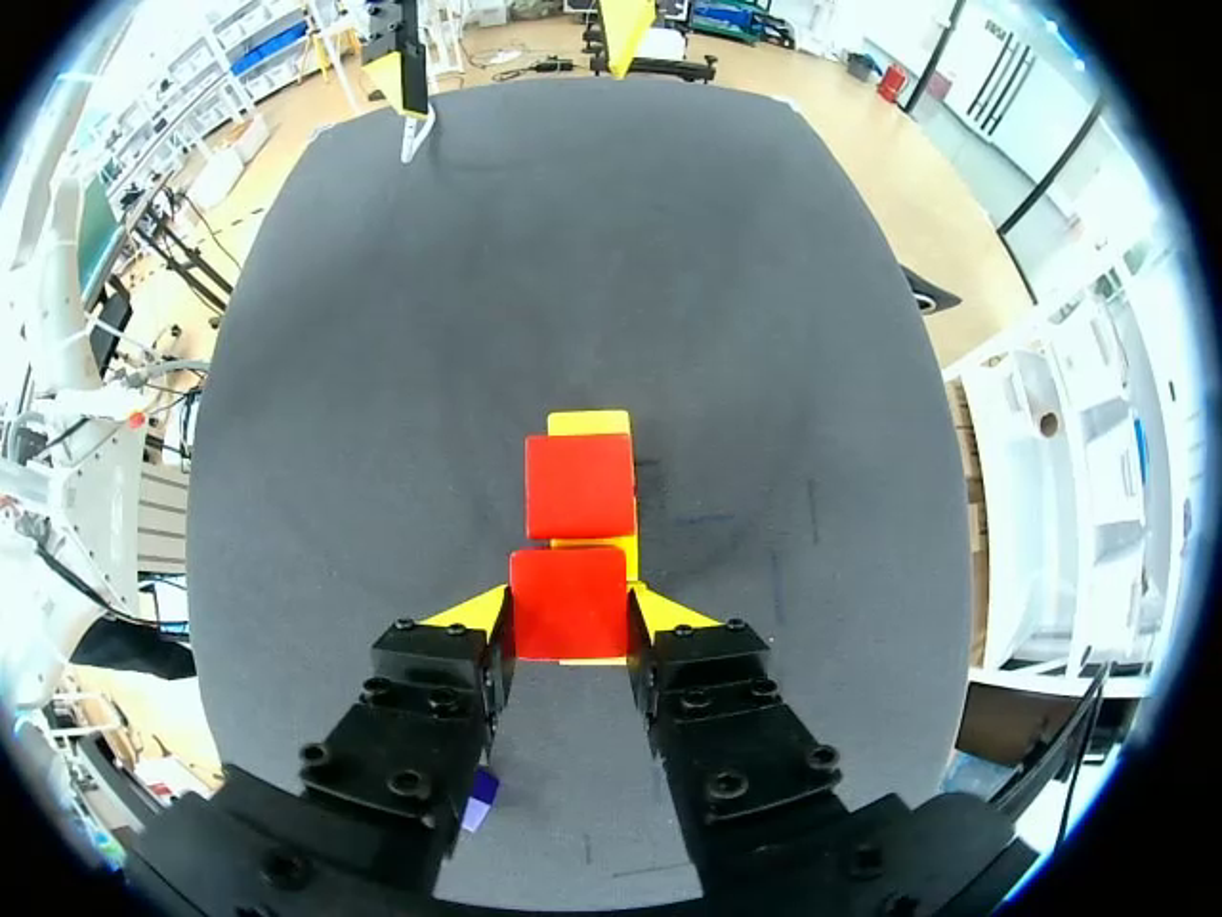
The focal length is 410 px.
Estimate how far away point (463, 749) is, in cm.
6.0
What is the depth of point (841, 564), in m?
0.218
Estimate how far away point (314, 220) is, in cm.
29.6
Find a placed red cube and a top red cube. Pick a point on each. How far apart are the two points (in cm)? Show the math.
Placed red cube: pixel (569, 591), depth ≈ 12.6 cm
Top red cube: pixel (579, 476), depth ≈ 11.3 cm
Difference in the image plane ≈ 3.9 cm
Depth difference = 12.6 − 11.3 = 1.3 cm
Distance = √(difference in the image plane² + depth difference²) = √(3.9² + 1.3²) = 4.1 cm
